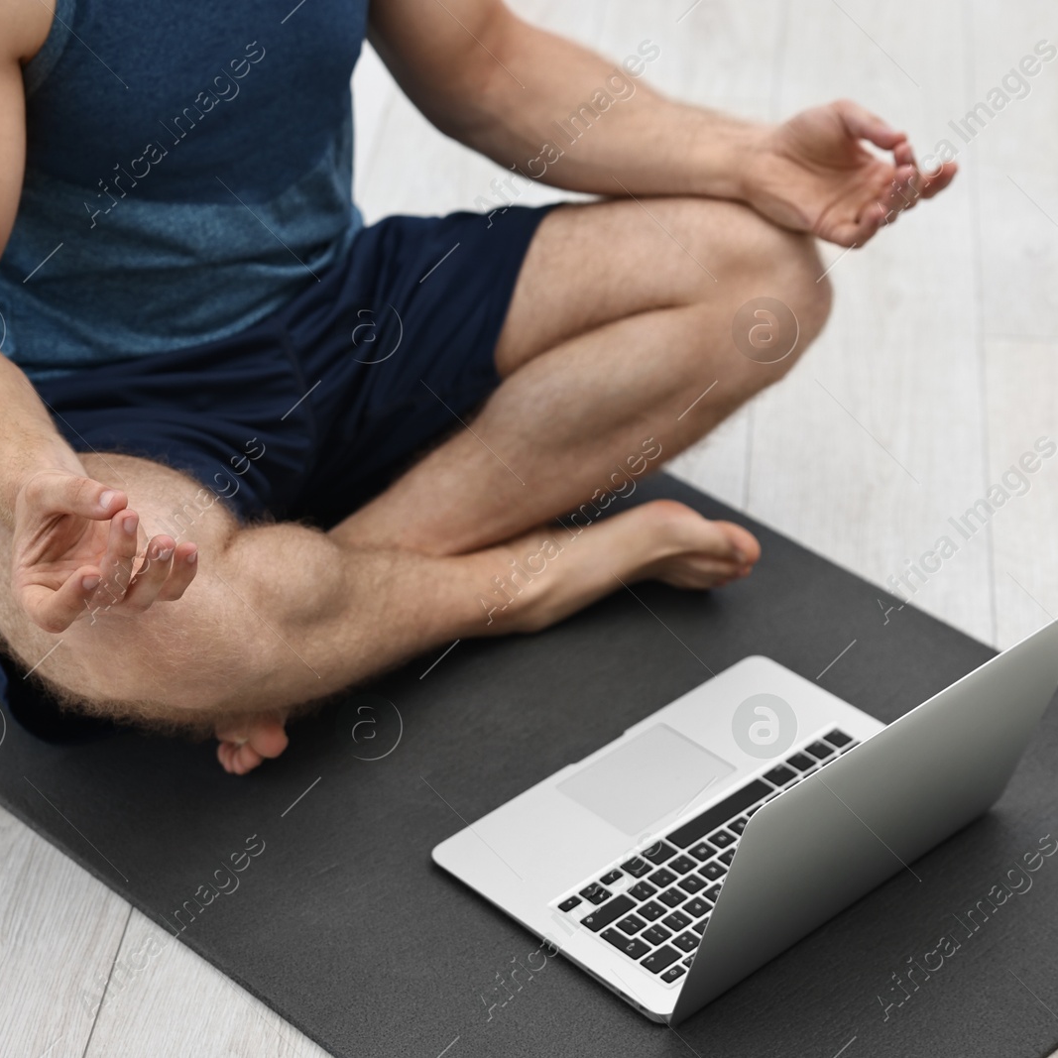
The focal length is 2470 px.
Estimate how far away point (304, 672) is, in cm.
169.4
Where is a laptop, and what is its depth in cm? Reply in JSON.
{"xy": [749, 819], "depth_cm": 154.9}
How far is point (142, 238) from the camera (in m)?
1.727
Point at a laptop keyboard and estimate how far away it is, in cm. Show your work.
Location: (683, 872)
Edges: (607, 941), (836, 729)
Size in the image = √((836 − 607)² + (941 − 729)²) = 312 px
Real size ≈ 20.4 cm
Depth = focal length × real size / size in the image = 2470 × 20.4 / 312 = 161.5 cm
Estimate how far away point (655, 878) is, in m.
1.624
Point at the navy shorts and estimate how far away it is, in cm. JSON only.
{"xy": [279, 407], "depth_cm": 177.3}
